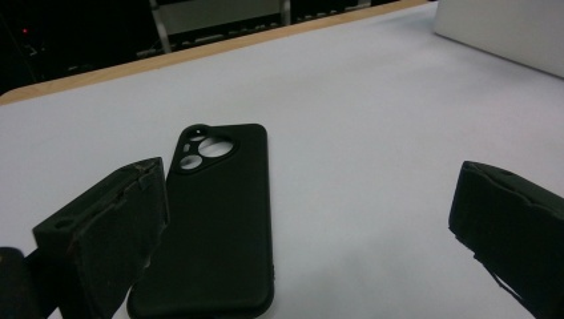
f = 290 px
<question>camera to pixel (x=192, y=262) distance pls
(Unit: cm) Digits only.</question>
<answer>16.5</answer>
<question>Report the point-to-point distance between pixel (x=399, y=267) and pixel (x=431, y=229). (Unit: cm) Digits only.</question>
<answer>3.9</answer>
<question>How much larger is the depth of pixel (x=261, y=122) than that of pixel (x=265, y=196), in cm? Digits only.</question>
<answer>8.1</answer>
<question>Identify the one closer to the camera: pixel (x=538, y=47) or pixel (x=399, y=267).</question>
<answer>pixel (x=399, y=267)</answer>
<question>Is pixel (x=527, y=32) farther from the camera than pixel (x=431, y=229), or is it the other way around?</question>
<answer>pixel (x=527, y=32)</answer>
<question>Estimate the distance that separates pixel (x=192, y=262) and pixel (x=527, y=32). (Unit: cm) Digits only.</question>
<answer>42.7</answer>
